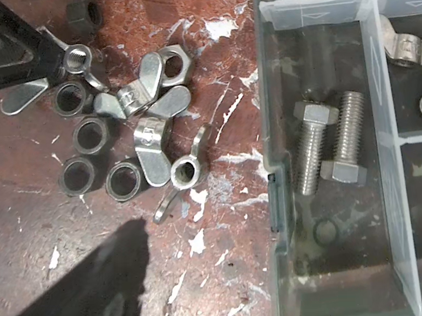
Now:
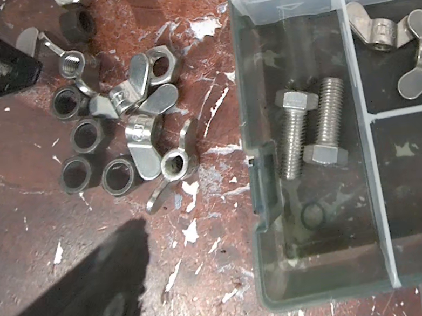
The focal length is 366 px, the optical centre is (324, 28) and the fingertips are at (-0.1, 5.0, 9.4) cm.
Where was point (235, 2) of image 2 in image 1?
[262, 9]
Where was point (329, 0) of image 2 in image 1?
[356, 12]
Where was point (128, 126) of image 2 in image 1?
[137, 129]
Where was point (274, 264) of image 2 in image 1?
[284, 281]
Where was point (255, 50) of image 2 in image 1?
[273, 56]
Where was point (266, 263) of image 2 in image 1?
[279, 283]
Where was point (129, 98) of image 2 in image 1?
[139, 99]
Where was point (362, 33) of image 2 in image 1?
[387, 48]
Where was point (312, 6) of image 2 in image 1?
[337, 16]
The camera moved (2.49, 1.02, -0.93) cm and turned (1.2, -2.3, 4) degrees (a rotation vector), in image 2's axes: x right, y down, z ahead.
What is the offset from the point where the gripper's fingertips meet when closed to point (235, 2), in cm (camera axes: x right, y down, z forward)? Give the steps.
In image 1: (262, 9)
Lens distortion: small
Corrected for the turn = (262, 9) rotated by (-1.2, 2.3, -4) degrees = (276, 21)
Disparity in x = 276 - 235 = 41 px
Pixels from centre = 276 - 324 = -48 px
Depth = (focal length · move right - pixels from centre · move ahead) / disparity = (366 · 2.49 - (-48) · (-0.93)) / 41 = (911.34 - 44.64) / 41 = 866.7 / 41 = 21.1 cm
Right of the camera = (x - centre x) · depth / focal length = (235 - 324) · 21.1 / 366 = -5.1 cm
Down from the camera = (y - centre y) · depth / focal length = (2 - 28) · 21.1 / 366 = -1.5 cm
Offset = (right, down, depth) - fingertips = (-5.1, -1.5, 21.1) - (-0.1, 5.0, 9.4) = (-5.0, -6.5, 11.7) cm
Between the fingers? no
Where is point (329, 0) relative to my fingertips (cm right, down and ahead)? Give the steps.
In image 1: (356, 12)
Lens distortion: small
Corrected for the turn = (356, 12) rotated by (-1.2, 2.3, -4) degrees = (370, 17)
Disparity in x = 370 - 329 = 41 px
Pixels from centre = 370 - 324 = 46 px
Depth = (focal length · move right - pixels from centre · move ahead) / disparity = (366 · 2.49 - 46 · (-0.93)) / 41 = (911.34 - (-42.78)) / 41 = 954.12 / 41 = 23.3 cm
Right of the camera = (x - centre x) · depth / focal length = (329 - 324) · 23.3 / 366 = 0.3 cm
Down from the camera = (y - centre y) · depth / focal length = (0 - 28) · 23.3 / 366 = -1.8 cm
Offset = (right, down, depth) - fingertips = (0.3, -1.8, 23.3) - (-0.1, 5.0, 9.4) = (0.4, -6.8, 13.9) cm
Between the fingers? no
